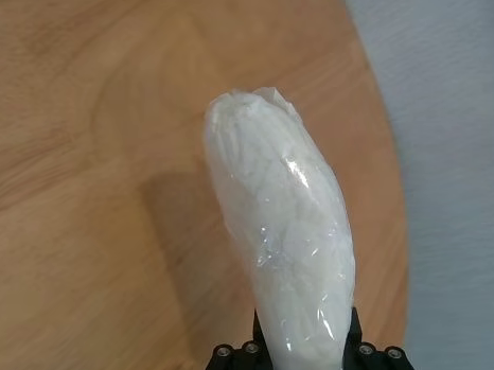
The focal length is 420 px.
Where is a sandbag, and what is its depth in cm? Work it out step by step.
Pixel: (283, 239)
Opposite edges: (242, 257), (349, 222)
Size in pixels = sqrt((349 - 242)^2 + (257 - 222)^2) = 113 px
True size: about 3.8 cm
Depth = focal length * true size / size in pixels = 420 * 3.8 / 113 = 14.1 cm
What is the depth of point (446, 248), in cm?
44.4
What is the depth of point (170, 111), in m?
0.217
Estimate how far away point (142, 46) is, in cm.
21.6
